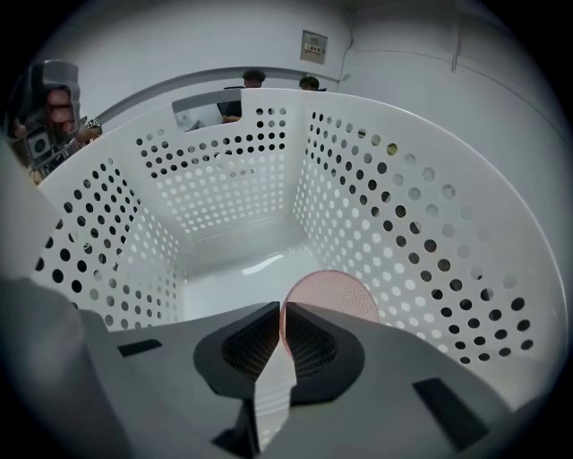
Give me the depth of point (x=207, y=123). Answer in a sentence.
I'd say 5.4 feet.

